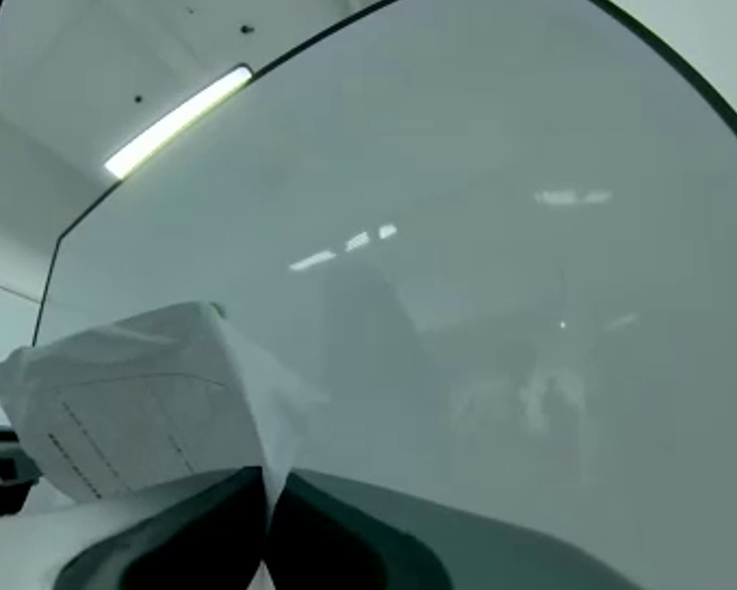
Query: Identify the one closer to the camera: the surface at (83,111) or the surface at (256,252).
Result: The surface at (256,252) is nearer.
Query: Identify the one closer to the camera: the surface at (42,155) or the surface at (404,55).
Result: The surface at (404,55) is nearer.
Query: Identify the one closer to the camera: the surface at (150,289) or the surface at (475,385).
Result: The surface at (475,385) is nearer.
Query: Distance from the surface at (83,111) to the surface at (256,252)?
Result: Straight line: 299.5 centimeters.
